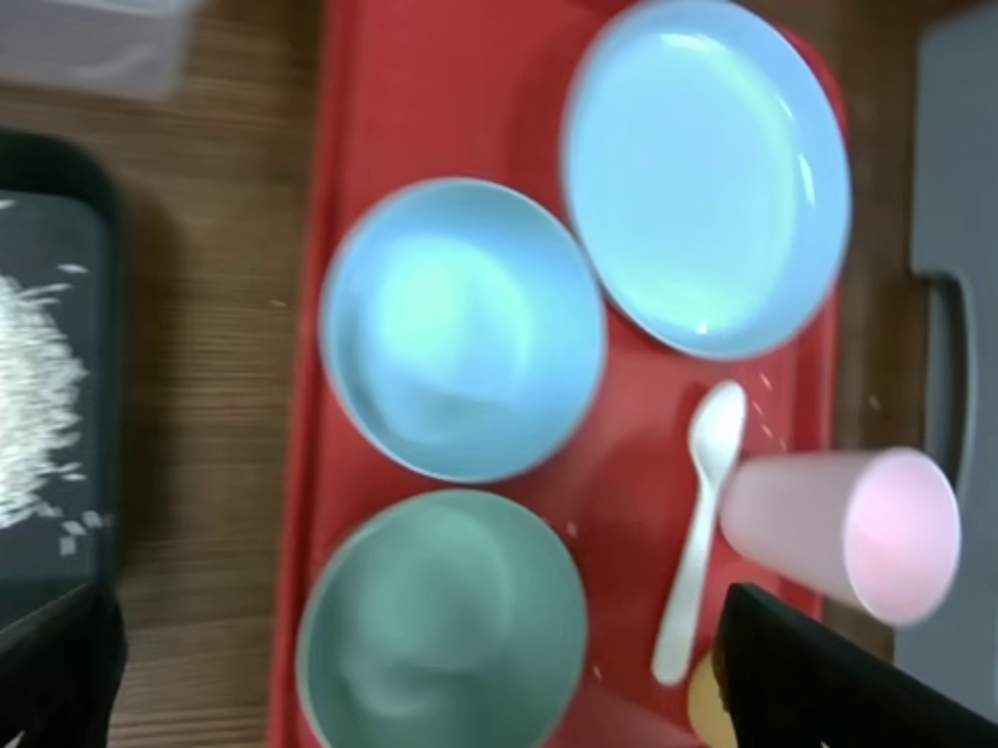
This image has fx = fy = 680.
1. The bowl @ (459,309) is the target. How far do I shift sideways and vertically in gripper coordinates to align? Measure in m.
Shift 0.016 m to the right and 0.036 m down.
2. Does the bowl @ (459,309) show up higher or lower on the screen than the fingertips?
In the 2D image, the bowl @ (459,309) appears higher than the fingertips.
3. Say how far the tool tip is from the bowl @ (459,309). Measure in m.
Estimated at 0.225 m.
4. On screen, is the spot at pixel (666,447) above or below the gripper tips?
In the 2D image, the spot at pixel (666,447) is above the gripper tips.
